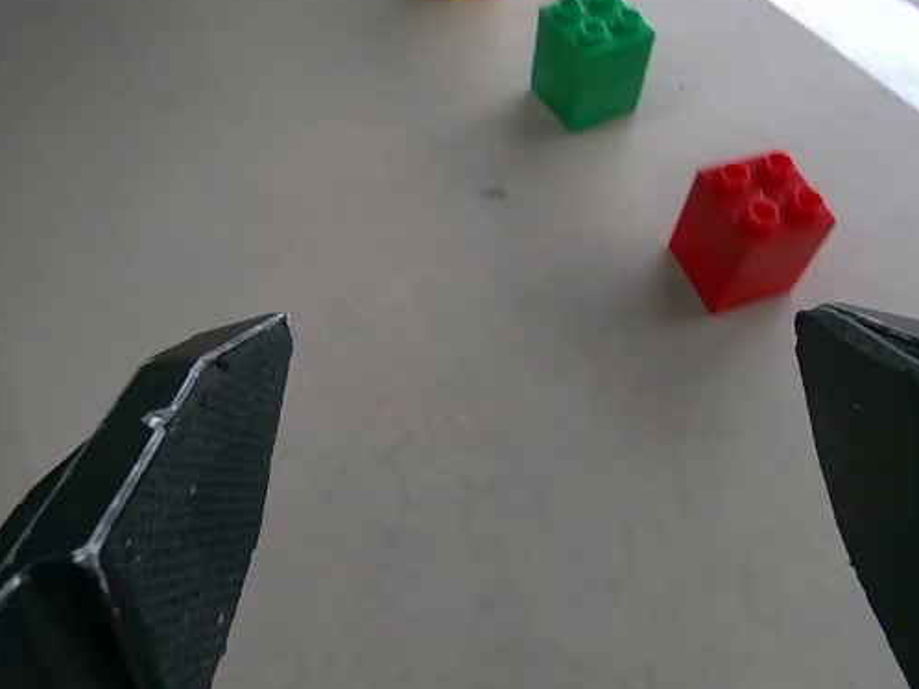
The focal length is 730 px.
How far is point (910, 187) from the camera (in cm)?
25.9
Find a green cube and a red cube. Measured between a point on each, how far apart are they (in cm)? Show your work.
Green cube: pixel (595, 41), depth ≈ 24.2 cm
Red cube: pixel (755, 224), depth ≈ 20.0 cm
Gap across the image ≈ 7.3 cm
Depth gap = 24.2 - 20.0 = 4.2 cm
Straight-line distance = √(gap across the image² + depth gap²) = √(7.3² + 4.2²) = 8.4 cm
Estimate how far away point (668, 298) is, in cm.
22.8
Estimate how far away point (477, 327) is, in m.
0.220
